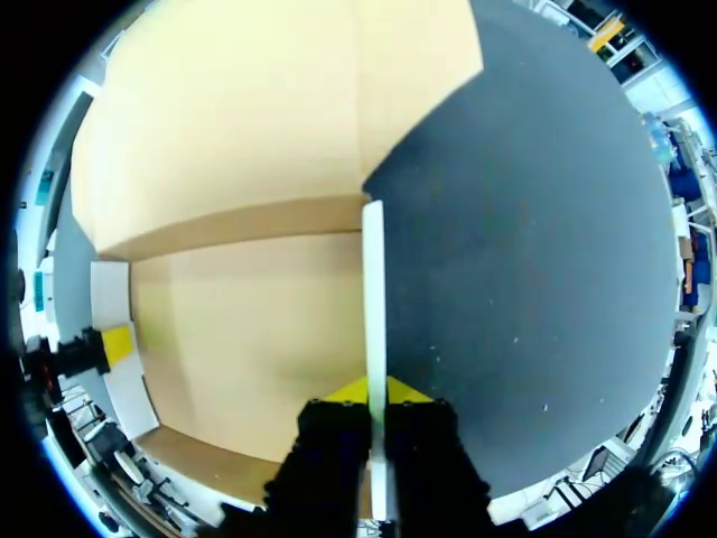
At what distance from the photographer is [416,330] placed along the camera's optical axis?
10.9cm

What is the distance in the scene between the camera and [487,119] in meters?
0.104

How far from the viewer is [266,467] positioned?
10.5 cm

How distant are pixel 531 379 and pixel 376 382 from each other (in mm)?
106

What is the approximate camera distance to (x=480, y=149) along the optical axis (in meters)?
0.105

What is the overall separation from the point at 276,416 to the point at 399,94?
19.5 centimetres

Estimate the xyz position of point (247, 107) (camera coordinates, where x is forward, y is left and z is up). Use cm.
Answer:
(10.0, 8.2, 11.6)

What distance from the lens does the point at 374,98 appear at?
98mm

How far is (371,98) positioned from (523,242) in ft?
0.378

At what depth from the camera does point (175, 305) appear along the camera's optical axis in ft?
0.341

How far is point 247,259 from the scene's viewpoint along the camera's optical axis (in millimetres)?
102

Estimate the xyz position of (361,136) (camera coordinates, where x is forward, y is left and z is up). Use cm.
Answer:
(9.9, 0.7, 7.5)

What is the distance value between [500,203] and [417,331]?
8.0 centimetres

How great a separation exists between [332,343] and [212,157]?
0.131m

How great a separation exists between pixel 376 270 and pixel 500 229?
3.09 inches

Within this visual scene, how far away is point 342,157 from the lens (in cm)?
9.8

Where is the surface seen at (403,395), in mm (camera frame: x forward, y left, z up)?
(77, -10, -38)

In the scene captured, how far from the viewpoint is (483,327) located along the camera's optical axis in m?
0.109
